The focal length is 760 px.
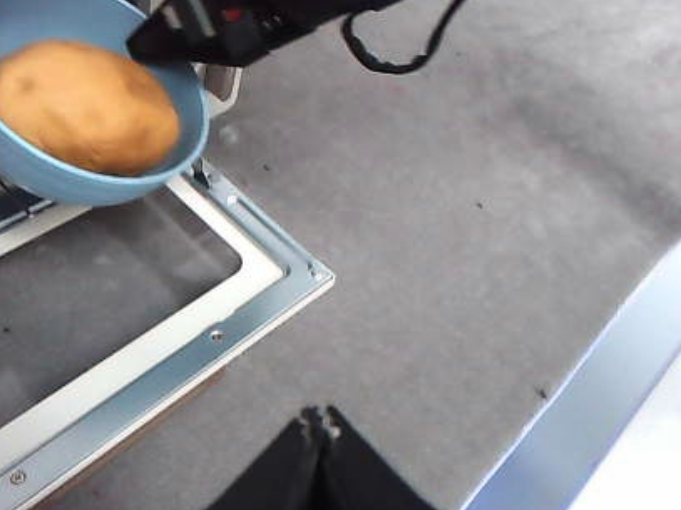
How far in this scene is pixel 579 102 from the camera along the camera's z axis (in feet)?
2.332

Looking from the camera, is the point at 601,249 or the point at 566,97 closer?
the point at 601,249

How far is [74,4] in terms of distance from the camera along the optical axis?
0.402m

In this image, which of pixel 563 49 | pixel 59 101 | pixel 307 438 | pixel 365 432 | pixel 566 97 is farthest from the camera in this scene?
pixel 563 49

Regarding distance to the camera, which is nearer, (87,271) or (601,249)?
(87,271)

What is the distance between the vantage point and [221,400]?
440mm

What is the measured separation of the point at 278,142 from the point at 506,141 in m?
0.199

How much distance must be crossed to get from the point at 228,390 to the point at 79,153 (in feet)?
0.523

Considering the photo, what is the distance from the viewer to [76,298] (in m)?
0.457

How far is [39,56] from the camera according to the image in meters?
0.391

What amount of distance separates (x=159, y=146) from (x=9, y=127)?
0.258ft

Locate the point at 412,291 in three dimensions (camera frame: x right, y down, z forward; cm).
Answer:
(5.0, 2.6, 52.6)

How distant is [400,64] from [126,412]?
0.421 m

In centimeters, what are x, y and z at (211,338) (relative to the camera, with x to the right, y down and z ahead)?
(-7.1, 4.6, 41.6)

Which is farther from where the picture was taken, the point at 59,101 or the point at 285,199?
the point at 285,199

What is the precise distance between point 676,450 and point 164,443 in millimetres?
324

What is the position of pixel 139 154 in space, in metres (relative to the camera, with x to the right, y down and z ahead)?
(-0.108, -0.054, 0.409)

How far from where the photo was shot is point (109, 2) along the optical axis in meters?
0.406

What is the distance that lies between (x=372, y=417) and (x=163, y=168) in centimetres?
19.2

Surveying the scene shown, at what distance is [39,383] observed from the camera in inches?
16.47

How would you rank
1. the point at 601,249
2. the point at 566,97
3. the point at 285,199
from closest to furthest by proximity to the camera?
the point at 285,199 < the point at 601,249 < the point at 566,97

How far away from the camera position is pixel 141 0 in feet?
1.388

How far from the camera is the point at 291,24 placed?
37.7cm
